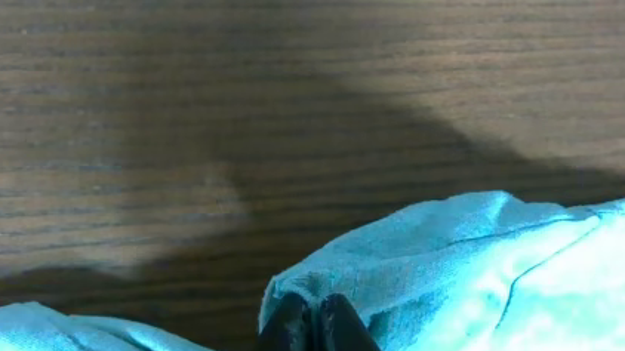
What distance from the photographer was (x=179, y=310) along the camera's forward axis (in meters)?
0.153

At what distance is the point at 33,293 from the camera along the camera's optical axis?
144mm

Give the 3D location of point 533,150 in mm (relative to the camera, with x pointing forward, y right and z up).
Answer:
(182, 84, 10)

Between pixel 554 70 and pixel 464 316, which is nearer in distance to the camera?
pixel 464 316

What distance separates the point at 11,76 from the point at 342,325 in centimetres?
12.6

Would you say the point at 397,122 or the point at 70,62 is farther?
the point at 397,122

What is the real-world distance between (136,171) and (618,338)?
18.6cm

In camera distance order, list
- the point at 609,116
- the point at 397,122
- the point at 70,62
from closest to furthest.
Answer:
the point at 70,62, the point at 397,122, the point at 609,116

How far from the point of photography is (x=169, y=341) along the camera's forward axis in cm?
14.3

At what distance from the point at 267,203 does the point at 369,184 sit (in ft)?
0.118

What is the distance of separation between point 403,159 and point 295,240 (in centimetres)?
4.7

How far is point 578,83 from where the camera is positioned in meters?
0.187

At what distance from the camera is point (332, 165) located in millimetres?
164

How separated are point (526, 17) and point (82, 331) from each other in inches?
7.35

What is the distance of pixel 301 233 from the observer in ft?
0.531

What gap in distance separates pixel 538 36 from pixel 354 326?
15.2 cm

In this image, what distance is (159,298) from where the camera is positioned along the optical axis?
0.152m

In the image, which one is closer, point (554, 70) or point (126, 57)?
point (126, 57)

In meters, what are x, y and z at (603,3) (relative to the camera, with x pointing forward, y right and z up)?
(0.190, 0.118, 0.070)

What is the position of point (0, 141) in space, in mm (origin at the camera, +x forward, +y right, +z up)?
(142, -93, 10)

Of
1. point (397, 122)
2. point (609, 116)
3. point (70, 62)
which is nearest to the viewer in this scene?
point (70, 62)

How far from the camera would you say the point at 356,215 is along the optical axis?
0.166 m

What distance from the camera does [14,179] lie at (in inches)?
5.62
